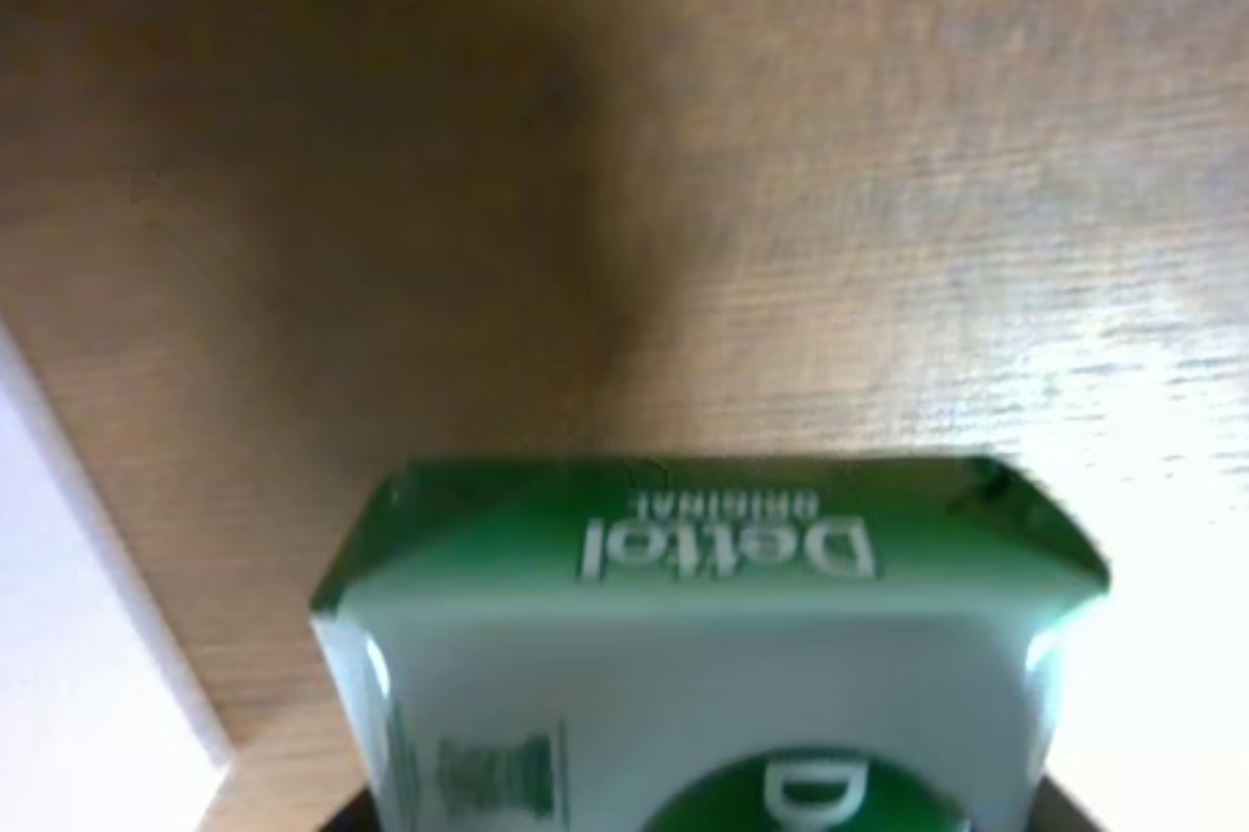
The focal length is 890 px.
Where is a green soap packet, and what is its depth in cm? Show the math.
Location: (694, 664)
Edges: (344, 702), (1054, 702)
Size in pixels = 1054 - 344 = 710 px
True size ≈ 5.0 cm
Distance = focal length × true size / size in pixels = 890 × 5.0 / 710 = 6.3 cm
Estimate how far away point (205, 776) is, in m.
0.164
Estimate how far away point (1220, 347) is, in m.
0.129
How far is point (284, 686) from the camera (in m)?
0.159
